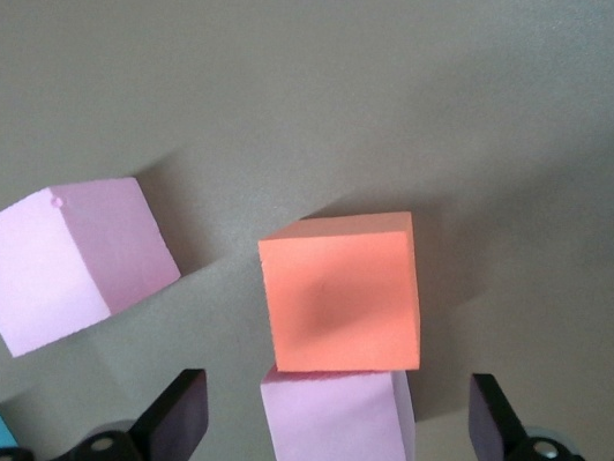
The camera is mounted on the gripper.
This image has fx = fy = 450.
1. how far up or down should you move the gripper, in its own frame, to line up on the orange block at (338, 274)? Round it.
4 cm up
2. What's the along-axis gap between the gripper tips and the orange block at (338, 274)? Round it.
3 cm
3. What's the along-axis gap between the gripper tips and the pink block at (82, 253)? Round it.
4 cm
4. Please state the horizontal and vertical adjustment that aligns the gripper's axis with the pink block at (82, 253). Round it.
12 cm to the left, 5 cm up
